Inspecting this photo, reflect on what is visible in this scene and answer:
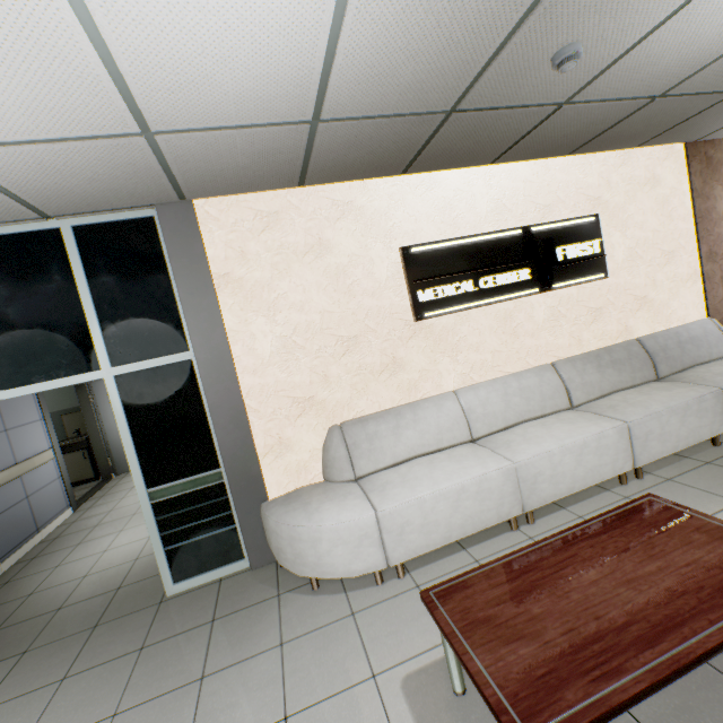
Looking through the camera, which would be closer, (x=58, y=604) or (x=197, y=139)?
(x=197, y=139)

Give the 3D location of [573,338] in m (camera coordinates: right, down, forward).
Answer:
(2.44, -0.27, 4.16)

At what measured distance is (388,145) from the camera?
2.87 metres

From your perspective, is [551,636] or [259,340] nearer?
[551,636]

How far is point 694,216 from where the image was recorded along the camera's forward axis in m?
4.57

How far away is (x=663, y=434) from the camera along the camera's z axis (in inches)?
131

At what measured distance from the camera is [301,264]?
3.34m

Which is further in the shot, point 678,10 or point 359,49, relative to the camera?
point 678,10

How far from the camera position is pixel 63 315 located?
2.94m

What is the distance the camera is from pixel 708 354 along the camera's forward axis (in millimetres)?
4312

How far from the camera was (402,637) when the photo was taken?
7.37ft

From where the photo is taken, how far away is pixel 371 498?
2.84 m

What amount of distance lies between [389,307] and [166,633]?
3235 millimetres

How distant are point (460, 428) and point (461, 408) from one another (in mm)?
202

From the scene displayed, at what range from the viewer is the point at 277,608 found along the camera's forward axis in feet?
8.98

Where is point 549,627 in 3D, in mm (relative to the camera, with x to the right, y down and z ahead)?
(788, 1114, 1514)

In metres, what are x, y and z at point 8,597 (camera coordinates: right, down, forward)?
(-3.68, 2.45, 3.77)

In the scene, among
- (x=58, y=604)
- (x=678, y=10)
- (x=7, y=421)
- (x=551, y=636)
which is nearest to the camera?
(x=551, y=636)

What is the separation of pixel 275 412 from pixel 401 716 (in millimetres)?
2234

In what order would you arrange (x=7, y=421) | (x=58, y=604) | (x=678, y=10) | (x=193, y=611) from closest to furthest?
1. (x=678, y=10)
2. (x=193, y=611)
3. (x=58, y=604)
4. (x=7, y=421)

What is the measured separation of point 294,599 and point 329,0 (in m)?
3.61

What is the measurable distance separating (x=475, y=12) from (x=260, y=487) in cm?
354

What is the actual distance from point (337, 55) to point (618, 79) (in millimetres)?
2237
